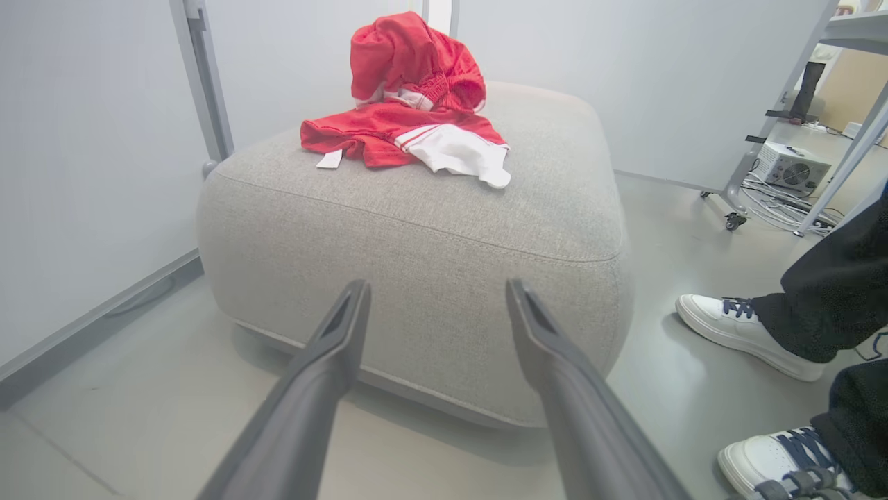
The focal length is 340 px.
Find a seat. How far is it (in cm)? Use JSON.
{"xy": [416, 228], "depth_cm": 34.7}
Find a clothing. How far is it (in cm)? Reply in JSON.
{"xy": [410, 118], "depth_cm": 41.2}
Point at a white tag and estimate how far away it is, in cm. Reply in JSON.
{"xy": [330, 160], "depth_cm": 40.5}
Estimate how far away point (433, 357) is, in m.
0.392
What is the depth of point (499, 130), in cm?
52.8
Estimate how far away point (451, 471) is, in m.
0.472
